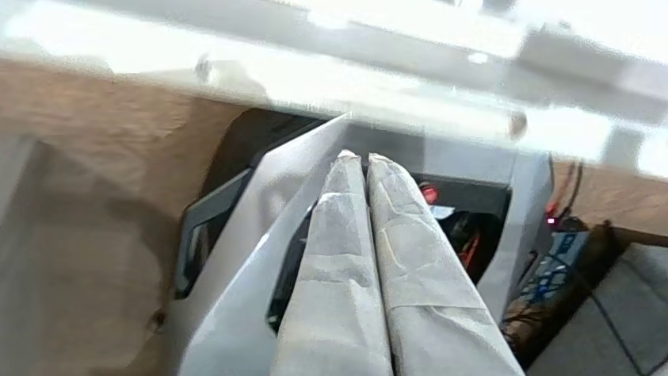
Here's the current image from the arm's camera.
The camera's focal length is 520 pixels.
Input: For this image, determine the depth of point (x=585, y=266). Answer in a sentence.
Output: That's 1224 mm.
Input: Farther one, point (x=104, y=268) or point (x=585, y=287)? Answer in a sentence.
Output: The farther one is point (x=585, y=287).
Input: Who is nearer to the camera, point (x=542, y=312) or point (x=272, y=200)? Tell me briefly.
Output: Going with point (x=272, y=200).
